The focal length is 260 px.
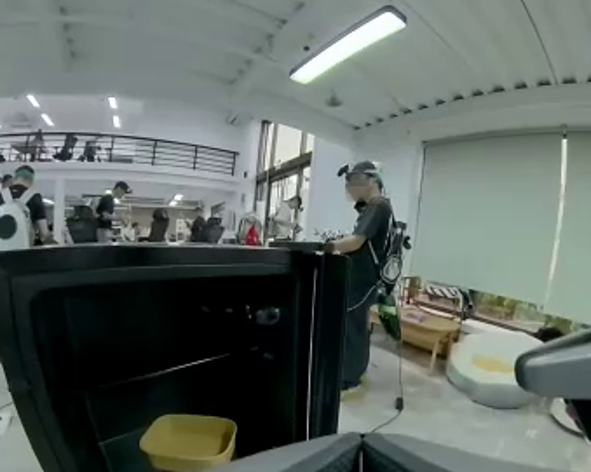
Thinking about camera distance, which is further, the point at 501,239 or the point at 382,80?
the point at 382,80

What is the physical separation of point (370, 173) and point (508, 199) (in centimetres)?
185.2

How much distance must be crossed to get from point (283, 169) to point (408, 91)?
13.271ft

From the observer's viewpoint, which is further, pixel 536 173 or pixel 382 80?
pixel 382 80

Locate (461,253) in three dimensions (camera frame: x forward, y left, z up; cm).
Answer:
(269.5, -190.9, -12.5)

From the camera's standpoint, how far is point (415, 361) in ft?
7.248

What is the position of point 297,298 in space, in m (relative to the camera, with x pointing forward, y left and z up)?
(0.381, -0.001, -0.091)

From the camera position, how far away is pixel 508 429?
104.4 centimetres

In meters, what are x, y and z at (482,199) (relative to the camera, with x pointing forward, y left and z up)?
(2.566, -2.053, 0.521)

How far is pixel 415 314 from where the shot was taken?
239.4 centimetres

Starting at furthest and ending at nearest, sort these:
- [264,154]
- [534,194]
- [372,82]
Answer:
[264,154] > [372,82] > [534,194]

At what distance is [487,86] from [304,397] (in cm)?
331.3

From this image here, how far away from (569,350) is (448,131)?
3581mm

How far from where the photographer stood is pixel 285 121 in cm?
366.4

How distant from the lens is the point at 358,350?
1.605m

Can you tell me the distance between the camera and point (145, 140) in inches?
265.07

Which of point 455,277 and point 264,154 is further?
point 264,154

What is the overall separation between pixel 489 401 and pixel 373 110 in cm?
365.6

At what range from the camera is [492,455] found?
0.865 metres

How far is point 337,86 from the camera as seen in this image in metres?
3.076

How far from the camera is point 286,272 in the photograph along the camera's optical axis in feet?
1.206

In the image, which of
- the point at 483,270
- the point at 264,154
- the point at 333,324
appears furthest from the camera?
the point at 264,154

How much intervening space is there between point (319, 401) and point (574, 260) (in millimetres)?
2866
